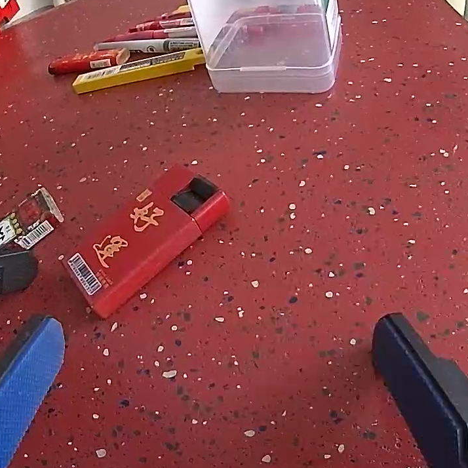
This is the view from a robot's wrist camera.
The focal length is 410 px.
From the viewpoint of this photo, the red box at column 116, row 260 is 0.15m away.
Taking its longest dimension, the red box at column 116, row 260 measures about 0.07m.
